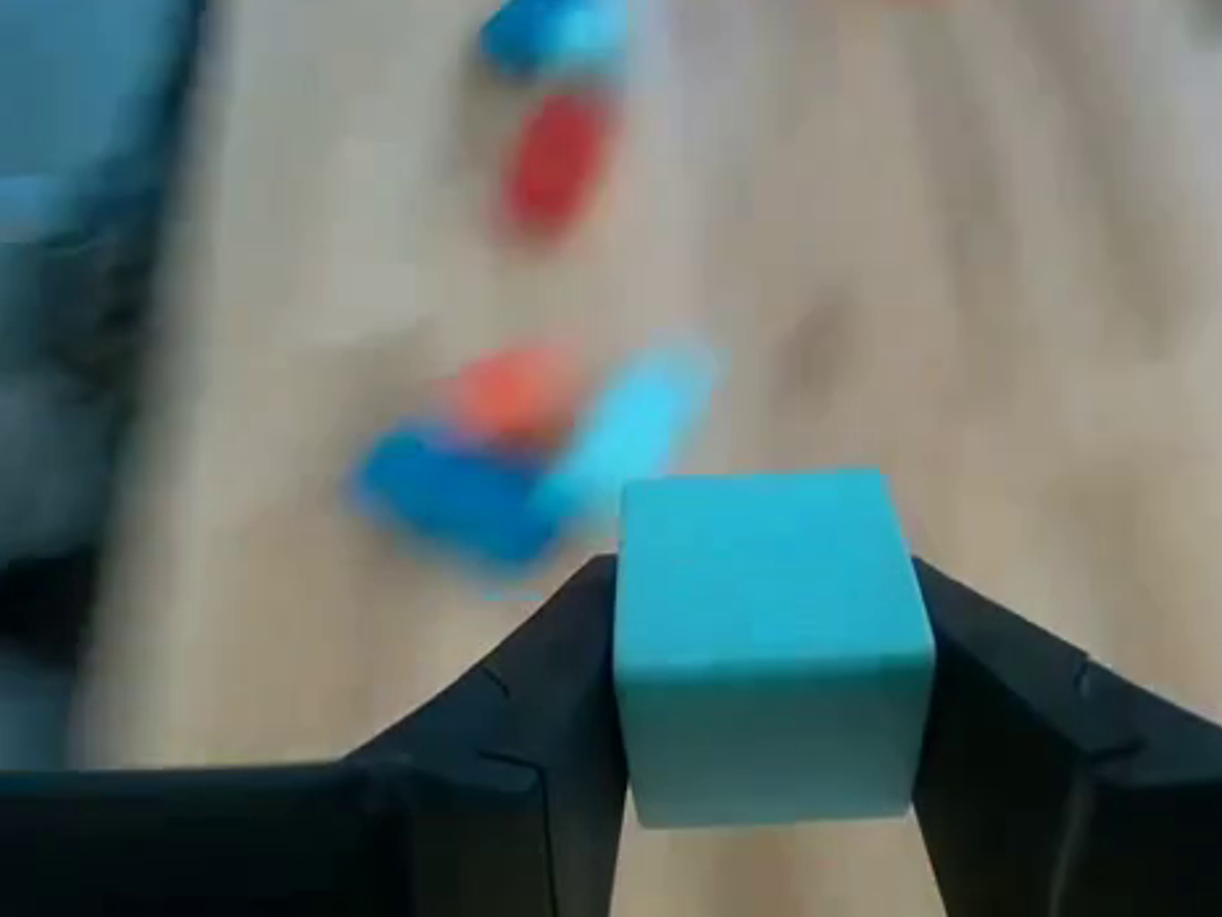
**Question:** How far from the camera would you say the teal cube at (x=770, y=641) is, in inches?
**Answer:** 3.2 in

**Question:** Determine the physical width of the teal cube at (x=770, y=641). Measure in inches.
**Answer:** 1.2 in

